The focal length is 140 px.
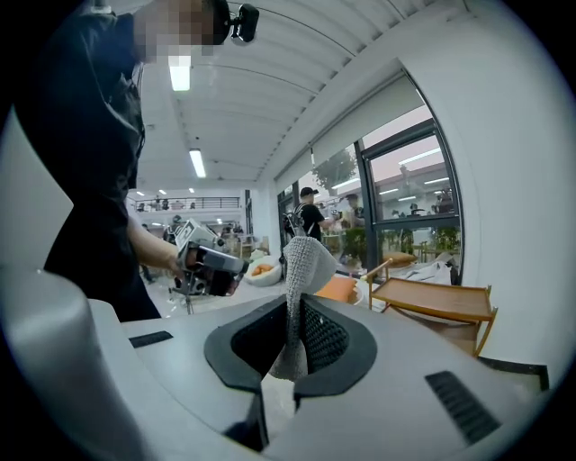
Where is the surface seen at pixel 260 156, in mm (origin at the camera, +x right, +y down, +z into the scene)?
(-751, -1667, 2844)

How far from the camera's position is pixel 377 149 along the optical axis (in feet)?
3.894

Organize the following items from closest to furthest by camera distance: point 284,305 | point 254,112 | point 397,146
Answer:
point 284,305, point 397,146, point 254,112

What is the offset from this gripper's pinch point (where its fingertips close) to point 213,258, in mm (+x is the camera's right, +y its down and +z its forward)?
(-137, 0, 117)

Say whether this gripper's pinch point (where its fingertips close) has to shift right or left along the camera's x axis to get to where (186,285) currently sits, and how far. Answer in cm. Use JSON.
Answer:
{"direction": "left", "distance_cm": 21.5}

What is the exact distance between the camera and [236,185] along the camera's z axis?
144.94 inches

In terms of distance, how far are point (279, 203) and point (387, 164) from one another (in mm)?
2750

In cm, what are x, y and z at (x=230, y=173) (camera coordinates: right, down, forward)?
(-169.7, -151.9, 335.3)

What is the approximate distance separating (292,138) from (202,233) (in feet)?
8.192

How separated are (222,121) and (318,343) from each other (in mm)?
2620

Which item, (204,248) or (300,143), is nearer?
(204,248)

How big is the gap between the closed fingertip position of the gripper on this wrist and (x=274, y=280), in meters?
2.509

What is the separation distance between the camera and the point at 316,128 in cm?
174.6

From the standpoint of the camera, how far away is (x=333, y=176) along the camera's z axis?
1.873 m

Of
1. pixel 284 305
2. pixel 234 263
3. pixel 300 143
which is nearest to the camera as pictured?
pixel 284 305

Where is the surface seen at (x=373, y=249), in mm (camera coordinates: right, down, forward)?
(892, 228, 1380)

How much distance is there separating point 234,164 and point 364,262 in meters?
3.368

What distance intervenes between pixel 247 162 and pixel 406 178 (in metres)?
3.135

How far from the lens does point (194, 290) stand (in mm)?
228

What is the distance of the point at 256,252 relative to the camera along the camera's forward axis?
3.420 m

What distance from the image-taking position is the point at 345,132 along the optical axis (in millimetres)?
1457

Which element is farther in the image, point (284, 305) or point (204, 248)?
point (204, 248)

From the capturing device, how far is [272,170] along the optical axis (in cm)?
319.8

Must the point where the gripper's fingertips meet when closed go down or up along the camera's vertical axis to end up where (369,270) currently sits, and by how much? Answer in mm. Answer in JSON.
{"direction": "down", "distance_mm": 403}

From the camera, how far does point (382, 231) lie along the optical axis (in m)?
1.339

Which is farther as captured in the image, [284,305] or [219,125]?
[219,125]

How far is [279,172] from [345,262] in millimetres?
2519
